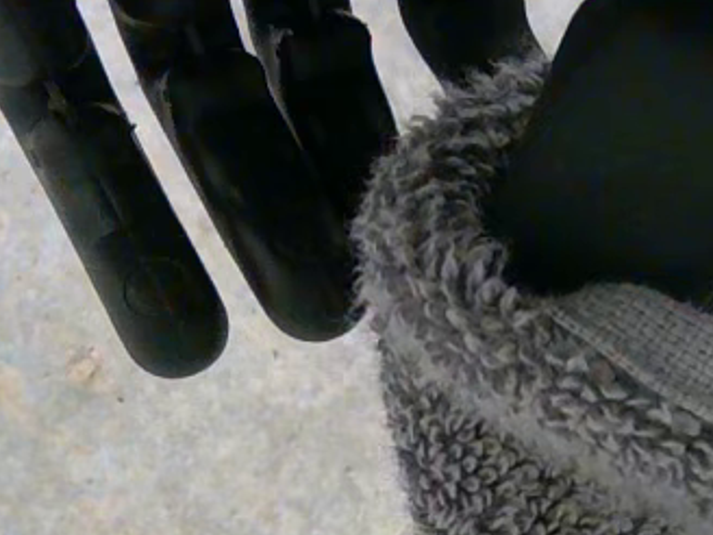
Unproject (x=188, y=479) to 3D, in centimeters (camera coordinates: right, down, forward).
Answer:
(-13.0, 16.4, 65.8)

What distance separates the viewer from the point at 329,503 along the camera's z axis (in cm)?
66.4

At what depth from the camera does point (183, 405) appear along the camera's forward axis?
2.191 feet

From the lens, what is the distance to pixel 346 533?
2.169ft

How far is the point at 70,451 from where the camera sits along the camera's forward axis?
0.654 meters

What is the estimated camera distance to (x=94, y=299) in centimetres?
67.7

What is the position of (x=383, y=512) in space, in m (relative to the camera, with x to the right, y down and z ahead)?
(0.022, 0.195, 0.667)

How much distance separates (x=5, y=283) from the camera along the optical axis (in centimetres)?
67.2

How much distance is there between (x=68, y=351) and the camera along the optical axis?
2.189ft

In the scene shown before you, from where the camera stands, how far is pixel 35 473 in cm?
64.8

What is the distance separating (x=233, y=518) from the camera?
65.5 centimetres
